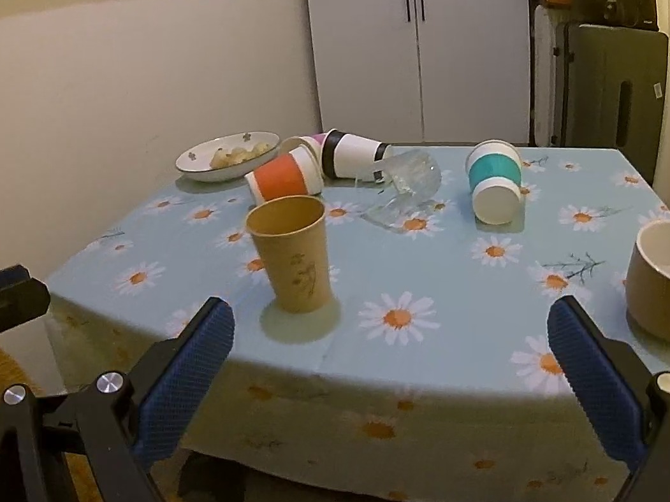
Input: The length of the tan paper cup at (295, 278) is what, in cm? Digits only.
Output: 10.4
Input: how wide would u say the tan paper cup at (295, 278) is
[cm] Digits only.
Output: 5.5
Input: If you stretched a string from the orange cup at (295, 172) straight to the tan paper cup at (295, 278), how long would it be, in cm? Digits only.
Output: 22.4
